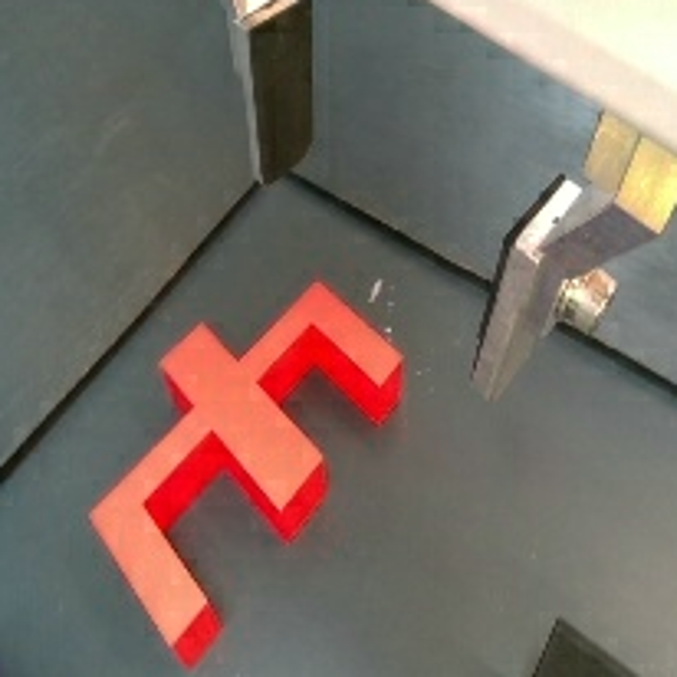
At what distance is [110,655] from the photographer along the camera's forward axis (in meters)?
0.242

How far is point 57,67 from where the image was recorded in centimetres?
31.6

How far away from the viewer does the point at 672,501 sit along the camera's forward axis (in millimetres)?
268

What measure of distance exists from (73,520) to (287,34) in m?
0.236

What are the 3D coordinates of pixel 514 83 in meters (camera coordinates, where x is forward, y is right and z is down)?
(0.318, 0.109, -0.118)

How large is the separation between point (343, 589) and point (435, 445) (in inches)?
3.16

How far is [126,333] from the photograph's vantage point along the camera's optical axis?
0.339m

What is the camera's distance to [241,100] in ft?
1.297

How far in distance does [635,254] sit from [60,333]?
1.128ft

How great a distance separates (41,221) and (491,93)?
28.1 cm

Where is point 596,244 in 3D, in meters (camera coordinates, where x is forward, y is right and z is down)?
(0.103, 0.052, -0.014)

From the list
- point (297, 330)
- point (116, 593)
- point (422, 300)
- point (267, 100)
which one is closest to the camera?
point (267, 100)

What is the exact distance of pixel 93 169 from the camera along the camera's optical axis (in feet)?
1.067

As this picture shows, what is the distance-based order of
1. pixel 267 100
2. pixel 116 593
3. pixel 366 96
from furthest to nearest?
pixel 366 96
pixel 116 593
pixel 267 100

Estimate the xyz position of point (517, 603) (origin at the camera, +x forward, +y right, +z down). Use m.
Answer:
(0.246, 0.087, 0.097)

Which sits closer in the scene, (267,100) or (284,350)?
(267,100)

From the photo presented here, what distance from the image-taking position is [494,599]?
0.248 metres

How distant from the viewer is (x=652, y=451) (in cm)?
28.3

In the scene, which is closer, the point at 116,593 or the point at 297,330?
the point at 116,593

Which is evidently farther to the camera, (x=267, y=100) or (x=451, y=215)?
(x=451, y=215)

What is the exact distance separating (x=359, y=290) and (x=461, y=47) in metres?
0.133

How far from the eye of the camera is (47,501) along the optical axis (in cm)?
28.2

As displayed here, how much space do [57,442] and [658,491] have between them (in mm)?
339
